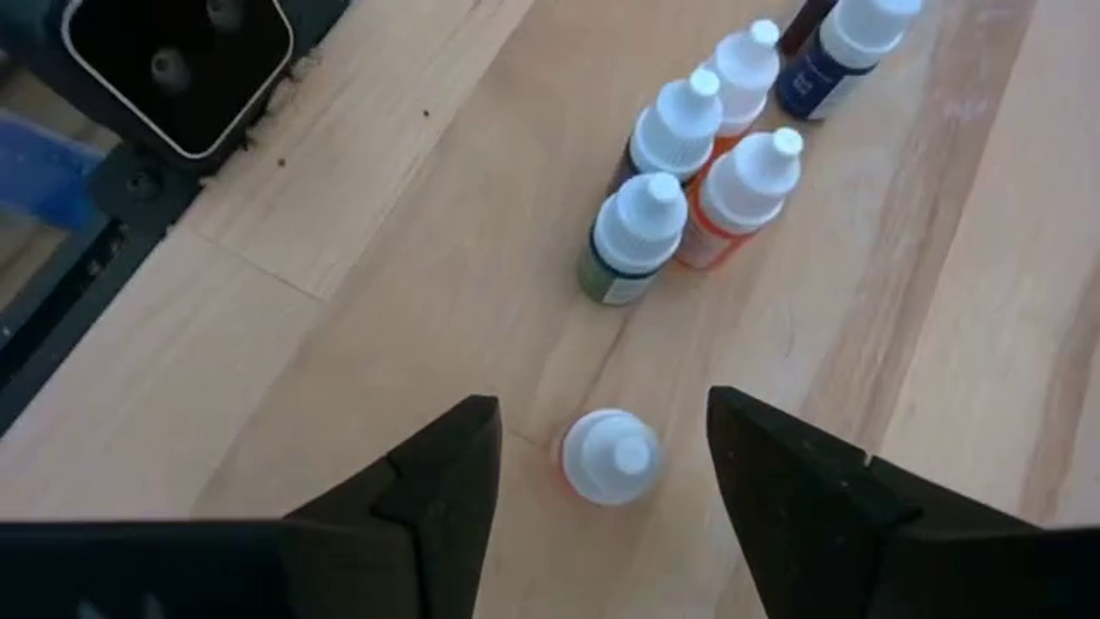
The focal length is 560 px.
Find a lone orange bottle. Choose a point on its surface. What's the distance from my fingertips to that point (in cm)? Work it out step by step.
Where the fingertips would meet: at (606, 407), depth ≈ 10.9 cm
Lone orange bottle: at (605, 456), depth ≈ 9.4 cm
Ahead = object depth - fingertip depth = 9.4 - 10.9 = -1.5 cm
Right of the fingertips ≈ -0.1 cm
Down from the fingertips ≈ 0.6 cm
Total distance = √(ahead² + right² + down²) = √((-1.5)² + (-0.1)² + 0.6²) = 1.6 cm
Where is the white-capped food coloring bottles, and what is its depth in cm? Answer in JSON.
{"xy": [678, 189], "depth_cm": 10.1}
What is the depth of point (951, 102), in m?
0.169
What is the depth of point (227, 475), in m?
0.124
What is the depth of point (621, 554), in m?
0.128
